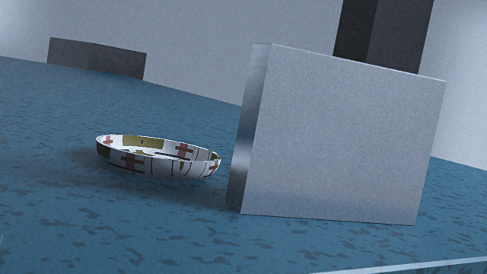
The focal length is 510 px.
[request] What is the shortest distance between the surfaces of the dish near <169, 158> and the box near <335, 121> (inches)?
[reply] 1.7 in
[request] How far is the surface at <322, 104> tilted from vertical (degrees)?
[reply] 0 deg
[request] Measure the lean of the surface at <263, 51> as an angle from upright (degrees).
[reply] 0 deg
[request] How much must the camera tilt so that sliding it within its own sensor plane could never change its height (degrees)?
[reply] 84 deg
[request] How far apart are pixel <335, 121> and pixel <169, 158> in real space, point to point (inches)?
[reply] 6.4 in
